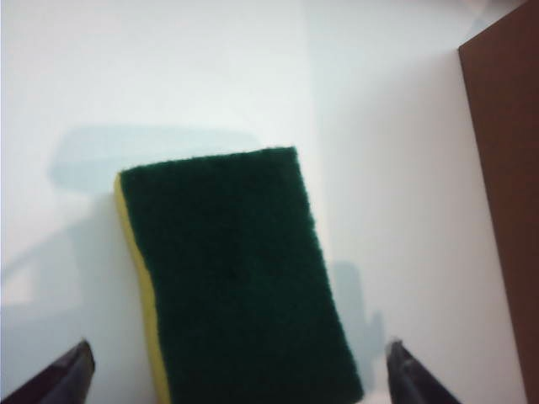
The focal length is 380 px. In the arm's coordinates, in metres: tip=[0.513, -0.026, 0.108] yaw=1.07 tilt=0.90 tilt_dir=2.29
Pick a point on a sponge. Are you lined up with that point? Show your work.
Sponge: at (244, 328)
Going straight down, the gripper lands at: (204, 349)
Gap right in the image ≈ 0.013 m
Gap up in the image ≈ 0.007 m
Image right, in the arm's axes = (cos(yaw), sin(yaw)) = (cos(1.07), sin(1.07)) = (0.480, 0.877)
Image up, in the arm's axes = (-sin(yaw), cos(yaw)) = (-0.877, 0.480)
Move = gap right × image right + gap up × image up = 0.013 × (0.480, 0.877) + 0.007 × (-0.877, 0.480) = (0.000, 0.015) m
Goal = tip + move = (0.513, -0.026) + (0.000, 0.015) = (0.513, -0.011) m
Distance to move = √(0.000² + 0.015²) = 0.015 m
Lined up (within 0.02 m)? 0.015 < 0.02, so yes
